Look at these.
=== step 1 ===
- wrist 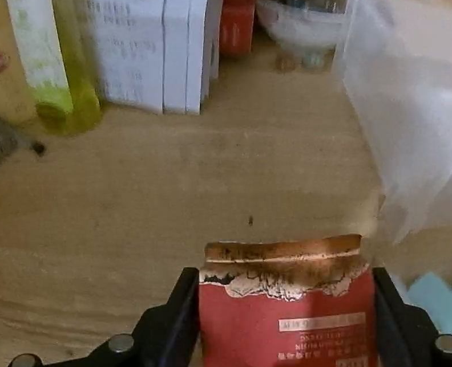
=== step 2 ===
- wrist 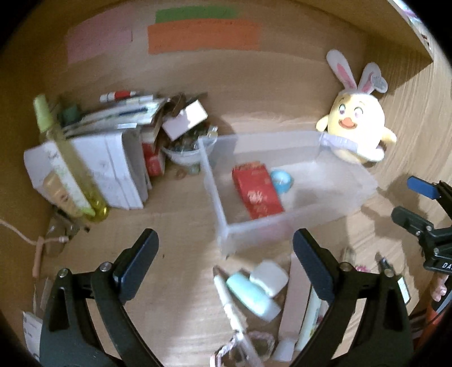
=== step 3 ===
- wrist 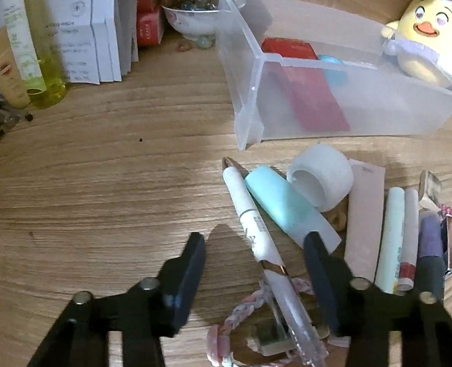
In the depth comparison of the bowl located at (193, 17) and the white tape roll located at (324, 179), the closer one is the white tape roll.
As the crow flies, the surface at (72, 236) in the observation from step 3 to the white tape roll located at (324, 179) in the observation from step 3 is 16.2 cm.
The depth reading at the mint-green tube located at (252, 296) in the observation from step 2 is 15.7 cm.
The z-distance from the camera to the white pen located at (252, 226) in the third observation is 12.0 cm.
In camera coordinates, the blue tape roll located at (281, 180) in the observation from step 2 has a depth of 27.5 cm.
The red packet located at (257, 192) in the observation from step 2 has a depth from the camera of 26.0 cm.
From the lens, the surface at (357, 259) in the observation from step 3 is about 12.0 cm away.
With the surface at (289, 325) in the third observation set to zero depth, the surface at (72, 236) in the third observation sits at 4.8 cm.
